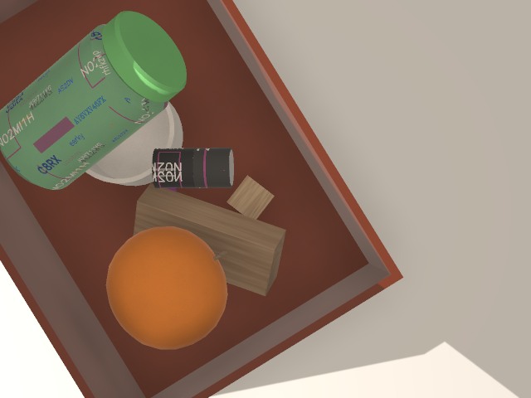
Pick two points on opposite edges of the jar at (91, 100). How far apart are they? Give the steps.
Actual span ~ 12.6 cm
Edge pixels: (11, 167), (168, 36)
Span in pixels = sqrt((168 - 11)**2 + (167 - 36)**2) = 204 px
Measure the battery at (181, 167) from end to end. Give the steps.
Actual span ~ 5.2 cm
Edge pixels: (152, 167), (233, 167)
Span in pixels = 233 - 152 = 81 px
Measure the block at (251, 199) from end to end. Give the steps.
Actual span ~ 2.3 cm
Edge pixels: (237, 189), (263, 208)
Span in pixels = sqrt((263 - 237)**2 + (208 - 189)**2) = 32 px
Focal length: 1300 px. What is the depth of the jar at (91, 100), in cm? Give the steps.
Depth = focal length * actual span / span in pixels = 1300 * 12.6 / 204 = 80.3 cm
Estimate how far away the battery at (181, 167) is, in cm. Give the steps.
Depth = focal length * actual span / span in pixels = 1300 * 5.2 / 81 = 83.5 cm
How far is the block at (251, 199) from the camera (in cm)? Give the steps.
Depth = focal length * actual span / span in pixels = 1300 * 2.3 / 32 = 93.4 cm
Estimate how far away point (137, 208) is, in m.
0.896
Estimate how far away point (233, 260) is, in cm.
89.2
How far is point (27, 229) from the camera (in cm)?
88.7
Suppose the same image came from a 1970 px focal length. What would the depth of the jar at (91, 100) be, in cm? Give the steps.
Depth = focal length * actual span / span in pixels = 1970 * 12.6 / 204 = 121.7 cm
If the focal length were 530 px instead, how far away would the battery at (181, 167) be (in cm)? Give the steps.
Depth = focal length * actual span / span in pixels = 530 * 5.2 / 81 = 34.0 cm
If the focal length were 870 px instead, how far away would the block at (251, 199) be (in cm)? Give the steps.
Depth = focal length * actual span / span in pixels = 870 * 2.3 / 32 = 62.5 cm
